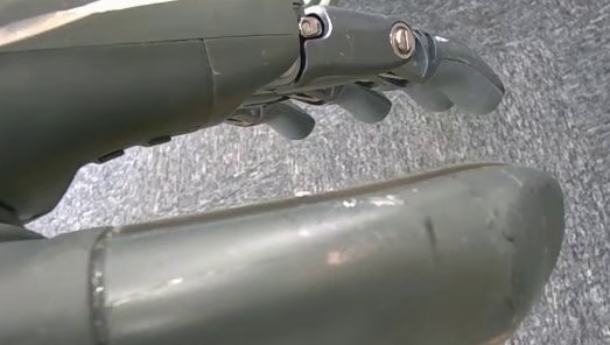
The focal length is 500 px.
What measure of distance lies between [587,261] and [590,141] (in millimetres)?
157

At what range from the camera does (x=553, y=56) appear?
0.68 m

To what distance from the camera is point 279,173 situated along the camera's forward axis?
0.89 meters

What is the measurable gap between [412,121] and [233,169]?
363mm

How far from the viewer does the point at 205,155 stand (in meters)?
1.03

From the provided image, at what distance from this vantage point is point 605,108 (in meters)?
0.60

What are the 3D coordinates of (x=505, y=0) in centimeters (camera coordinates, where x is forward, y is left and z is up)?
(76.8, -31.0, 26.6)

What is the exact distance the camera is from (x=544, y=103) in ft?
2.15

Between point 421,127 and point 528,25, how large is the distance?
0.22 m

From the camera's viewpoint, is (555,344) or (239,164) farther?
(239,164)

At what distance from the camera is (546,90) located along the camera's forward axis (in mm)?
662

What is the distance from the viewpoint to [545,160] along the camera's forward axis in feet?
2.04

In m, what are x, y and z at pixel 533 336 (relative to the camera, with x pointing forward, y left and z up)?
(0.539, -0.264, -0.189)

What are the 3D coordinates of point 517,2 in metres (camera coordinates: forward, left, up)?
(0.754, -0.323, 0.258)

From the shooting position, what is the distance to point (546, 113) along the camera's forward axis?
2.125ft

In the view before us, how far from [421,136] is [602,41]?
10.82 inches

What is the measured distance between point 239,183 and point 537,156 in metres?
0.52

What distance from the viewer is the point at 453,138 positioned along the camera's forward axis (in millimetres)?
715

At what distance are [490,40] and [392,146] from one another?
0.22 metres
